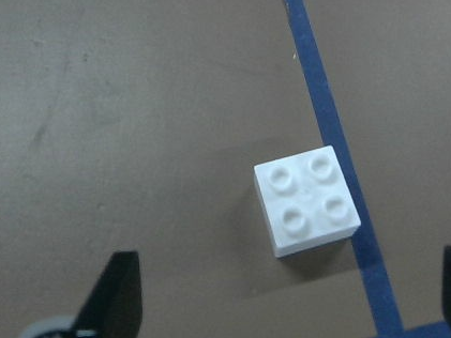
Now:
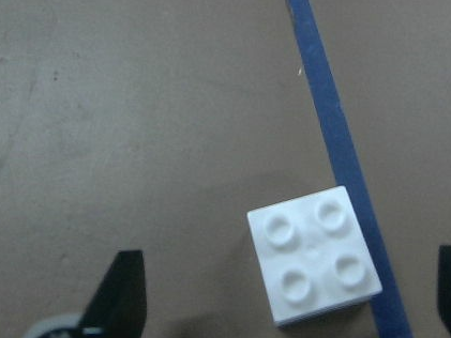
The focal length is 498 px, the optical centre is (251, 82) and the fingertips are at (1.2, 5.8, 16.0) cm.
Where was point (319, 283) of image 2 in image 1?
[312, 218]
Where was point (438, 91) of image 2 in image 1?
[408, 73]
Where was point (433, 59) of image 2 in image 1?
[404, 47]
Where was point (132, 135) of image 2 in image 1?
[154, 107]
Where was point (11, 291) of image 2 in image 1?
[57, 232]
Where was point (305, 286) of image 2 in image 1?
[301, 220]
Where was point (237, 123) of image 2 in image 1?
[242, 98]
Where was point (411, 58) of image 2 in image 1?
[387, 46]
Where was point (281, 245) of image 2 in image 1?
[281, 190]
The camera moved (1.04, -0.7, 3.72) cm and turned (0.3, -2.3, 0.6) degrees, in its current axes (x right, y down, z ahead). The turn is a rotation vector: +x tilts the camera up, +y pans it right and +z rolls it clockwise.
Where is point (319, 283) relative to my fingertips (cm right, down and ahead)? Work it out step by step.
Same point in image 1: (312, 218)
Lens distortion: small
Without the rotation = (312, 218) rotated by (-0.3, 2.3, -0.6) degrees = (334, 221)
Parallax in y = 221 - 283 = -62 px
Pixels from centre = 221 - 82 = 139 px
Depth = (focal length * move down - pixels from centre * move ahead) / parallax = (498 * (-0.7) - 139 * 3.72) / (-62) = (-348.6 - 517.08) / (-62) = -865.68 / (-62) = 14.0 cm
Right of the camera = (x - centre x) * depth / focal length = (319 - 251) * 14.0 / 498 = 1.9 cm
Down from the camera = (y - centre y) * depth / focal length = (283 - 82) * 14.0 / 498 = 5.7 cm
From the fingertips = (right, down, depth) - fingertips = (1.9, 5.7, 14.0) - (1.2, 5.8, 16.0) = (0.7, -0.1, -2.0) cm
Between the fingers? yes
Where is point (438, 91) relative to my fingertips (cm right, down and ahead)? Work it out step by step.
Same point in image 1: (408, 73)
Lens distortion: small
Without the rotation = (408, 73) rotated by (-0.3, 2.3, -0.6) degrees = (430, 74)
Parallax in y = 74 - 91 = -17 px
Pixels from centre = 74 - 82 = -8 px
Depth = (focal length * move down - pixels from centre * move ahead) / parallax = (498 * (-0.7) - (-8) * 3.72) / (-17) = (-348.6 - (-29.76)) / (-17) = -318.84 / (-17) = 18.8 cm
Right of the camera = (x - centre x) * depth / focal length = (438 - 251) * 18.8 / 498 = 7.1 cm
Down from the camera = (y - centre y) * depth / focal length = (91 - 82) * 18.8 / 498 = 0.3 cm
From the fingertips = (right, down, depth) - fingertips = (7.1, 0.3, 18.8) - (1.2, 5.8, 16.0) = (5.9, -5.5, 2.8) cm
Between the fingers? no
